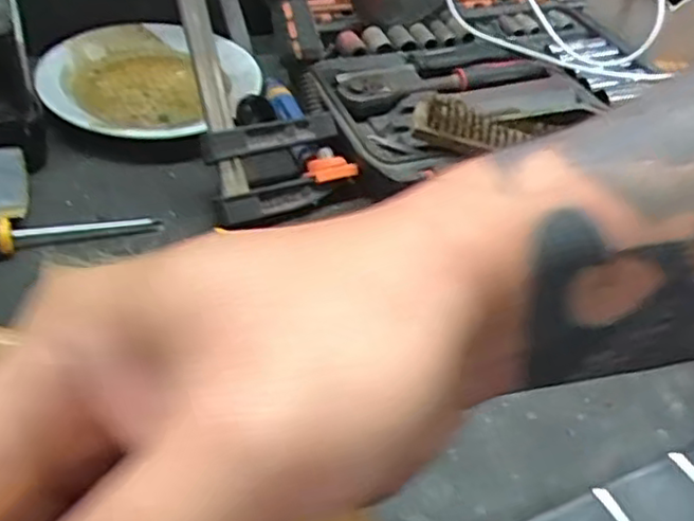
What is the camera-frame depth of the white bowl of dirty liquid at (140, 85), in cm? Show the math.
Opposite edges: (33, 81), (263, 81)
True size across the line of sight ≈ 14.9 cm
Apparent size = 263 − 33 = 230 px
Focal length ≈ 730 px
Distance from the camera = focal length × true size ÷ apparent size = 730 × 14.9 ÷ 230 = 47.3 cm
